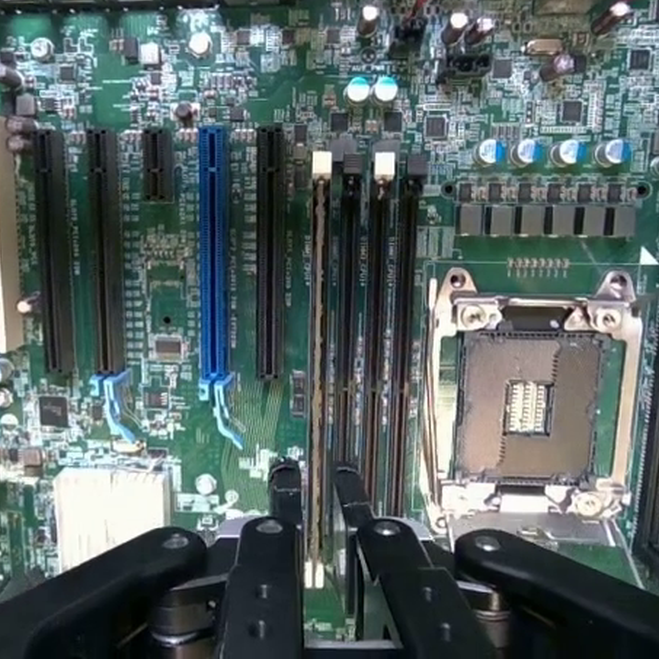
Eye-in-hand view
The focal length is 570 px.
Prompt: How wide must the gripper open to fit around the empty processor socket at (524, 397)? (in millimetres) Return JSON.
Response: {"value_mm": 49}

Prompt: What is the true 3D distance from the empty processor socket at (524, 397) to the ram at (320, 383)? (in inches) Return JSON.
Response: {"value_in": 3.0}

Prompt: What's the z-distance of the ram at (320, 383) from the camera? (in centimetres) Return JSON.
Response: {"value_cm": 21.6}

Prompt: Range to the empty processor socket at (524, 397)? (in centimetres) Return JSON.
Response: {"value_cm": 21.1}

